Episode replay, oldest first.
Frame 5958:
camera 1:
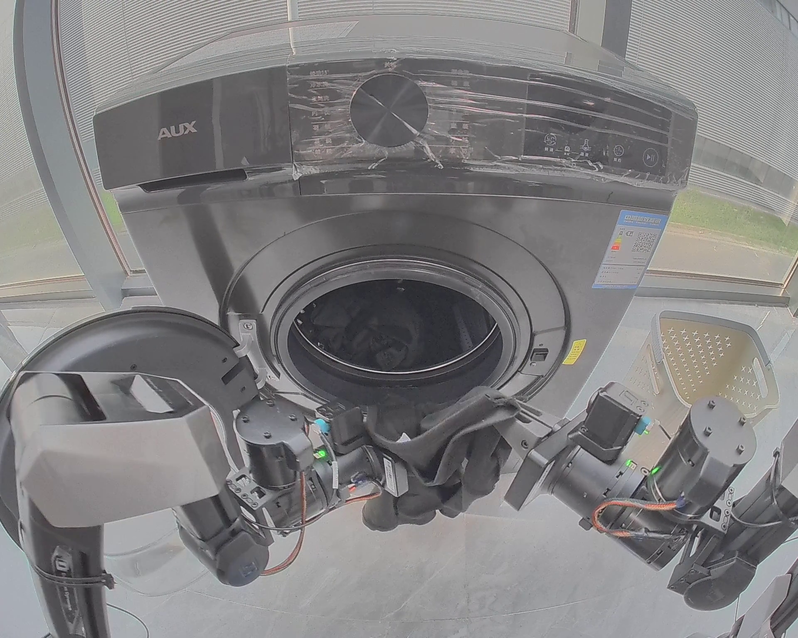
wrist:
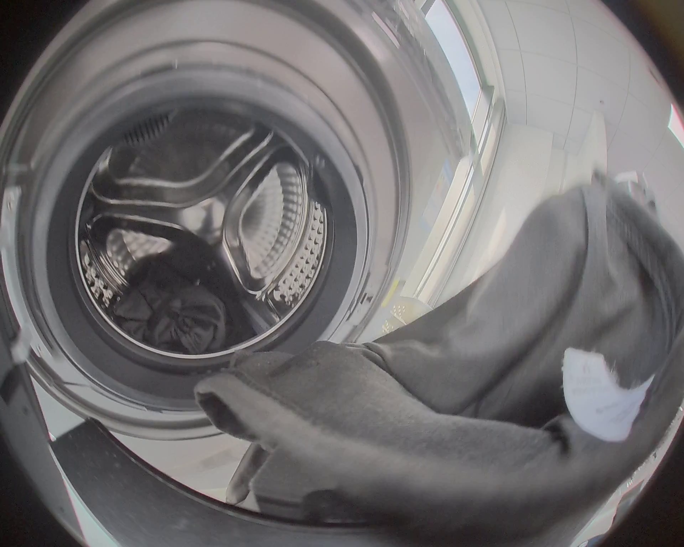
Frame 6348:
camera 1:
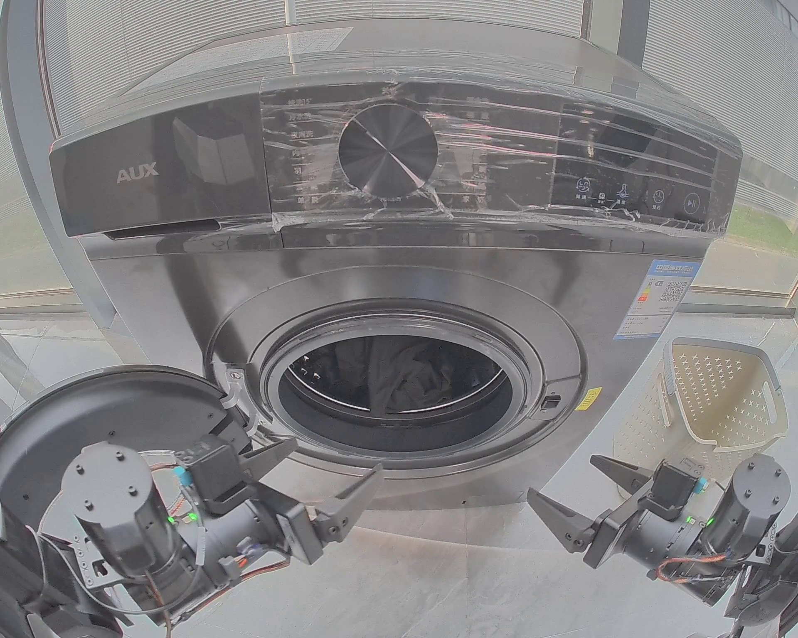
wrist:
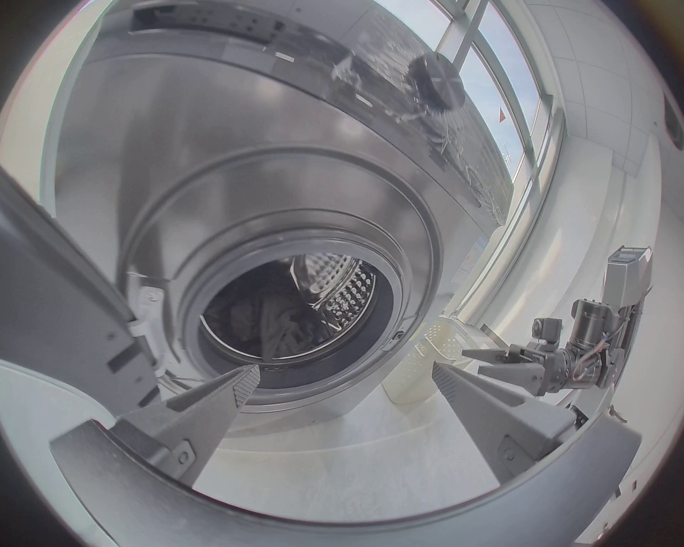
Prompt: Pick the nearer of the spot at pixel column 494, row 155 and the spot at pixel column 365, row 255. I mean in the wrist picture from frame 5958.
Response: The spot at pixel column 365, row 255.

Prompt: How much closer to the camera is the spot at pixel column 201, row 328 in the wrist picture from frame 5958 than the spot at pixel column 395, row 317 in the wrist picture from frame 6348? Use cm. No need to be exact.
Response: 7 centimeters.

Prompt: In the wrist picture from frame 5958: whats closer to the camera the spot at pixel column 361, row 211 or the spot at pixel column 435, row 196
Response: The spot at pixel column 361, row 211.

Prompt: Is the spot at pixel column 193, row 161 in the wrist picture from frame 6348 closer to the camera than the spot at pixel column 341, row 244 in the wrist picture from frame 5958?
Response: Yes.

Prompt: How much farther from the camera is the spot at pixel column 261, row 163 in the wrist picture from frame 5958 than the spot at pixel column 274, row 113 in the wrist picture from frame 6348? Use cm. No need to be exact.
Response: 25 centimeters.

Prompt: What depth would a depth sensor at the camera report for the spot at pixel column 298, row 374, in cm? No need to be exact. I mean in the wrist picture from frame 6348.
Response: 34 centimeters.

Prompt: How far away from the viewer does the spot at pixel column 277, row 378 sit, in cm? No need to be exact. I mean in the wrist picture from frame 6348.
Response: 31 centimeters.

